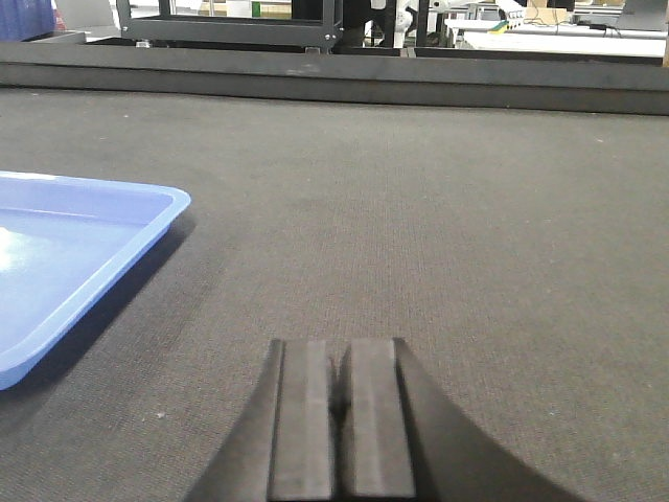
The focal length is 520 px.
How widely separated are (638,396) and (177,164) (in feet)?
1.734

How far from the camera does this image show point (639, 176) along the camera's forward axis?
0.638 meters

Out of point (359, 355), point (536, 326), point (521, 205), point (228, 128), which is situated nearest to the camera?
point (359, 355)

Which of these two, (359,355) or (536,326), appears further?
(536,326)

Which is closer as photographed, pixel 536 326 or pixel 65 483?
pixel 65 483

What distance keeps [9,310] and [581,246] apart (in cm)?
44.7

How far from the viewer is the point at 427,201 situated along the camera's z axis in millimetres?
556

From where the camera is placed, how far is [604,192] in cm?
57.8

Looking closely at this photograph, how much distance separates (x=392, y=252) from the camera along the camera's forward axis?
17.95 inches

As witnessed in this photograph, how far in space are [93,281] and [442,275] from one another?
260 millimetres

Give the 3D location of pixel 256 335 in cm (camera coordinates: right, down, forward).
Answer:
(-5.3, 6.9, 34.9)

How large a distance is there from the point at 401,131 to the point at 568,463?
0.587 metres

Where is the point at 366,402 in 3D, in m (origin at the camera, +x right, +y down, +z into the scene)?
(0.006, 0.030, 0.091)

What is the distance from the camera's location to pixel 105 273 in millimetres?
369

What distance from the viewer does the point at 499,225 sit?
50.0 cm

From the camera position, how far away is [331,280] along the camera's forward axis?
16.14 inches

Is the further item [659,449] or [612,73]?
[612,73]

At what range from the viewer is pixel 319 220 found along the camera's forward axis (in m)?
0.501

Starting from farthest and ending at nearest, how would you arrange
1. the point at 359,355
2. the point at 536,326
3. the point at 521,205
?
the point at 521,205, the point at 536,326, the point at 359,355

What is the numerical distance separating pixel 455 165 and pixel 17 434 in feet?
1.755

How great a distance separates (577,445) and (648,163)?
530mm

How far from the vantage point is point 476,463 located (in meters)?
0.071

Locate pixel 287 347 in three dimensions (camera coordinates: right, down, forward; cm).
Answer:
(-0.9, 2.3, 10.6)
